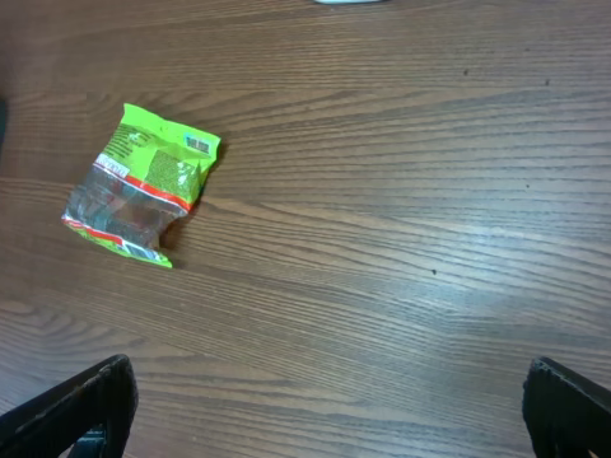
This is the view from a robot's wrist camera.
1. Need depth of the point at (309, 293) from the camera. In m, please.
About 0.394 metres
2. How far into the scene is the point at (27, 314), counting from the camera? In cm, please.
About 54.4 centimetres
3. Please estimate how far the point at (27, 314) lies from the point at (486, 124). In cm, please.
About 58.4 centimetres
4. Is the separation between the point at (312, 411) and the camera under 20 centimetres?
No
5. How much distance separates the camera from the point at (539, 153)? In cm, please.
About 32.9 centimetres
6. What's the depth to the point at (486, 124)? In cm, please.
About 34.9 centimetres
